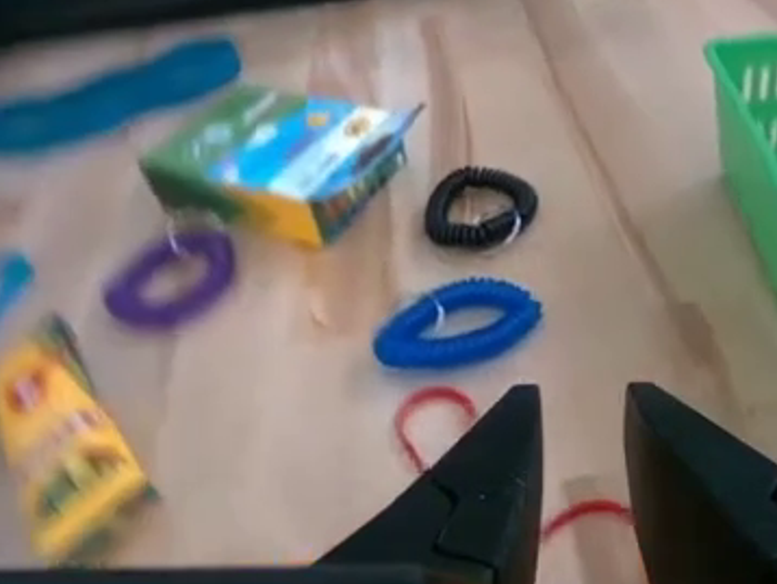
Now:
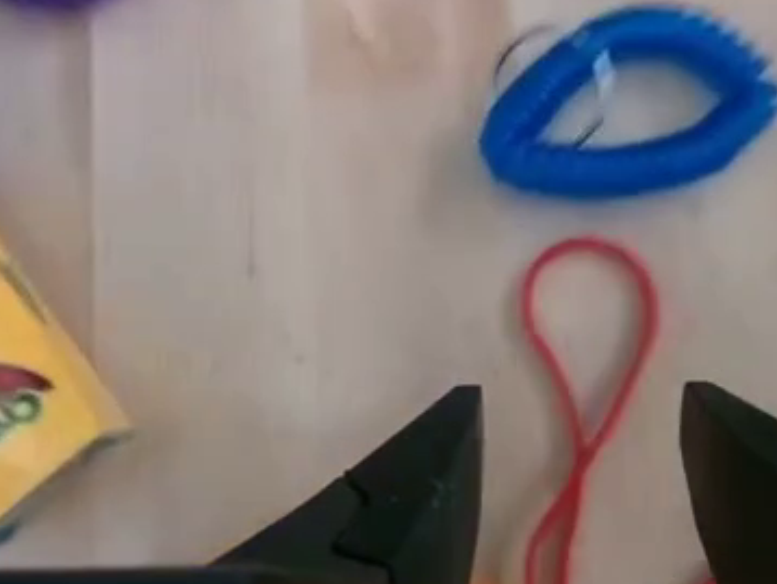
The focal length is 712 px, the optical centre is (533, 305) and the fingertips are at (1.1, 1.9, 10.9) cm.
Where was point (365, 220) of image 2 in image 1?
[311, 398]
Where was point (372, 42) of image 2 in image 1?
[324, 323]
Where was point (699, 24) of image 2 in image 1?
[494, 282]
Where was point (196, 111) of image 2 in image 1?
[226, 363]
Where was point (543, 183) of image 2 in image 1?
[412, 361]
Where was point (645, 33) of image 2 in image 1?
[464, 292]
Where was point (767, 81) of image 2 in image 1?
[533, 300]
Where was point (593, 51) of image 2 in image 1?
[437, 303]
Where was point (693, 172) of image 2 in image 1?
[496, 346]
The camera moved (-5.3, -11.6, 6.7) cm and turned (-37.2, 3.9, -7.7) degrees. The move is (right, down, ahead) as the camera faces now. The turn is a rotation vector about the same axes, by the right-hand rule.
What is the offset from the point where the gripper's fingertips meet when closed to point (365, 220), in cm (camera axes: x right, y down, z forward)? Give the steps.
In image 1: (311, 398)
Lens distortion: small
With the camera's turn undone = (311, 398) rotated by (37.2, -3.9, 7.7) degrees = (238, -149)
Shift in y = -149 - 220 = -369 px
Pixels from centre = -149 - 305 = -454 px
Depth = (focal length * move down - pixels from centre * move ahead) / shift = (712 * (-11.6) - (-454) * 6.7) / (-369) = (-8259.2 - (-3041.8)) / (-369) = -5217.4 / (-369) = 14.1 cm
Right of the camera = (x - centre x) * depth / focal length = (365 - 533) * 14.1 / 712 = -3.3 cm
Down from the camera = (y - centre y) * depth / focal length = (220 - 305) * 14.1 / 712 = -1.7 cm
From the fingertips = (right, down, depth) - fingertips = (-3.3, -1.7, 14.1) - (1.1, 1.9, 10.9) = (-4.4, -3.6, 3.2) cm
Between the fingers? no
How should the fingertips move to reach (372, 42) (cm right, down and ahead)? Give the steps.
In image 1: (324, 323)
Lens distortion: small
With the camera's turn undone = (324, 323) rotated by (37.2, -3.9, 7.7) degrees = (245, -259)
Shift in y = -259 - 42 = -301 px
Pixels from centre = -259 - 305 = -564 px
Depth = (focal length * move down - pixels from centre * move ahead) / shift = (712 * (-11.6) - (-564) * 6.7) / (-301) = (-8259.2 - (-3778.8)) / (-301) = -4480.4 / (-301) = 14.9 cm
Right of the camera = (x - centre x) * depth / focal length = (372 - 533) * 14.9 / 712 = -3.4 cm
Down from the camera = (y - centre y) * depth / focal length = (42 - 305) * 14.9 / 712 = -5.5 cm
From the fingertips = (right, down, depth) - fingertips = (-3.4, -5.5, 14.9) - (1.1, 1.9, 10.9) = (-4.5, -7.4, 4.0) cm
Between the fingers? no
